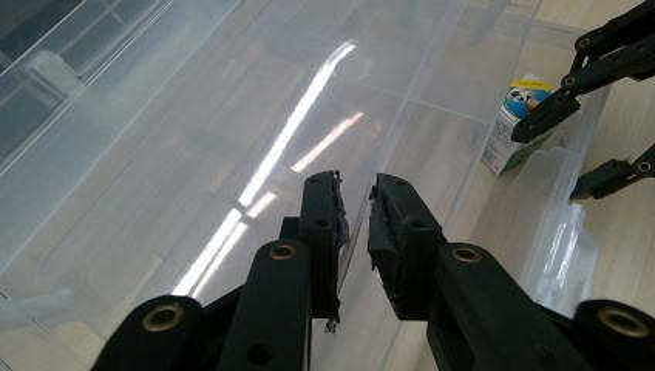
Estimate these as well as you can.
From the viewpoint of this photo, the small carton at pixel column 501, row 144 is 272 millimetres away.
The vector from the point at column 281, row 302 to the point at column 258, row 167 has a length of 294 millimetres.
The small carton at pixel column 501, row 144 and the point at column 135, row 156 sit about 367 millimetres from each other.
The z-distance from the camera to the point at column 281, row 302 is 59 millimetres.
Of the point at column 601, row 240 and the point at column 135, row 156, the shallower in depth is the point at column 601, row 240.
Looking through the camera, the point at column 258, row 167 is about 343 millimetres away.
The point at column 261, row 17 is at a depth of 445 millimetres.
The 3D distance between the point at column 298, row 246 and the point at column 261, row 17 comes to 447 millimetres.
